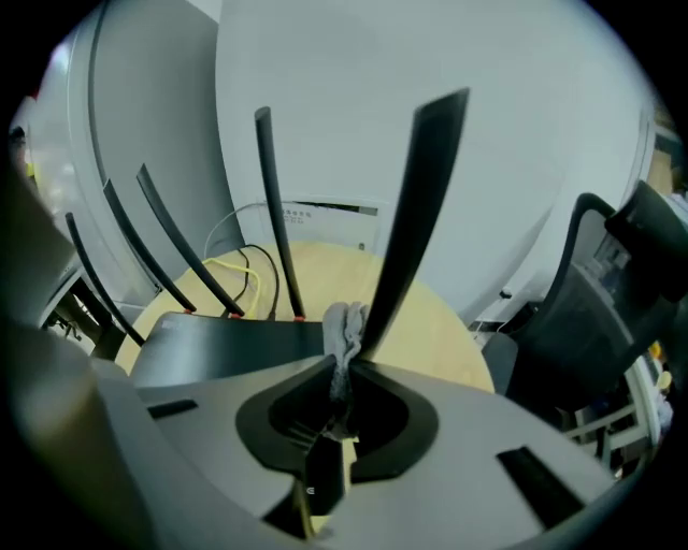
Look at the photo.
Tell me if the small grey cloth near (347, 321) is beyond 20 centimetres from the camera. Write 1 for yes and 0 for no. 0
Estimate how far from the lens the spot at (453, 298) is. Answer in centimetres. Roughly 50.6 centimetres
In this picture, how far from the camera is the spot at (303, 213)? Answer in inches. Roughly 14.8 inches
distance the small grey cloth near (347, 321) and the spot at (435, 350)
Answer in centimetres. Roughly 16.1 centimetres
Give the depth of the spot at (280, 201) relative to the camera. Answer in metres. Roughly 0.105 metres
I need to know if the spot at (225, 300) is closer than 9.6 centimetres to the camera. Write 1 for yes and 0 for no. 0
